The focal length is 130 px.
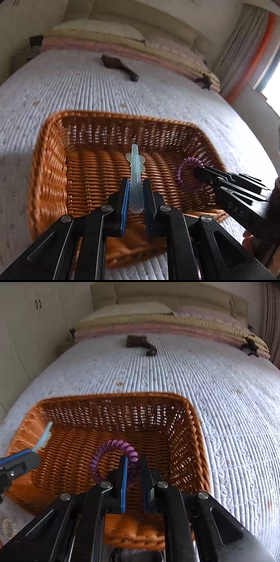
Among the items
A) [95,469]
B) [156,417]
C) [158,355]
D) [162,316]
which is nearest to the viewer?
[95,469]

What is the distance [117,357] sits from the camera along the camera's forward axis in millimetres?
458

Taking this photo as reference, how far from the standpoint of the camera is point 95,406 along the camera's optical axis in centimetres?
20.1

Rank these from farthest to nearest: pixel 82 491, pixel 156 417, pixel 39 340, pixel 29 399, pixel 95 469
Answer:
pixel 39 340 → pixel 29 399 → pixel 156 417 → pixel 82 491 → pixel 95 469

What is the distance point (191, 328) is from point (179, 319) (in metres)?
0.106

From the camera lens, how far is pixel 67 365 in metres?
0.458

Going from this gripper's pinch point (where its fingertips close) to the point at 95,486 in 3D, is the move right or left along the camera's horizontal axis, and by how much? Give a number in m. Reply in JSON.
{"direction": "left", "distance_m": 0.022}

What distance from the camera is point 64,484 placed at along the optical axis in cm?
15.4

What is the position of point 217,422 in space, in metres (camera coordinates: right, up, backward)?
(0.155, -0.001, -0.234)

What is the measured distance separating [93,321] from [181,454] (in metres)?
1.043

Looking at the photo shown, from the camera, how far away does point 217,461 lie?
18.4 centimetres

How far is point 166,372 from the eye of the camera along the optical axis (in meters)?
0.360

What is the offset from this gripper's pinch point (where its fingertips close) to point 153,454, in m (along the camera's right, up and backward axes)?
(0.024, -0.006, -0.058)

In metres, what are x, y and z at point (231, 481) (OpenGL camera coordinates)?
(0.147, -0.092, -0.157)

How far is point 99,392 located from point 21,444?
8.53 inches

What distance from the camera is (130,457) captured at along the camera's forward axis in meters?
0.122

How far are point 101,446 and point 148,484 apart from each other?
0.242 ft

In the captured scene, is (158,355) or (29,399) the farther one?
(158,355)

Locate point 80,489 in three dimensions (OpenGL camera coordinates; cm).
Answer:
(-8.2, -9.3, -15.2)

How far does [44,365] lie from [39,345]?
9.99 inches

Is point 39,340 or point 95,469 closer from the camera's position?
point 95,469

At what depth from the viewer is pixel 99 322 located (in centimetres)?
73.4

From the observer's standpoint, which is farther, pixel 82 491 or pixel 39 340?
pixel 39 340

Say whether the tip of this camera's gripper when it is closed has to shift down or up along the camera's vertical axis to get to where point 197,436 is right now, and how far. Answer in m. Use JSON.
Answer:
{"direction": "up", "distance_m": 0.024}

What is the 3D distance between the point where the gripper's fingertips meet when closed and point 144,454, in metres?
0.060

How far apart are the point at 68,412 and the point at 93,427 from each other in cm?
5.4

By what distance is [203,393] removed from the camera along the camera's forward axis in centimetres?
29.5
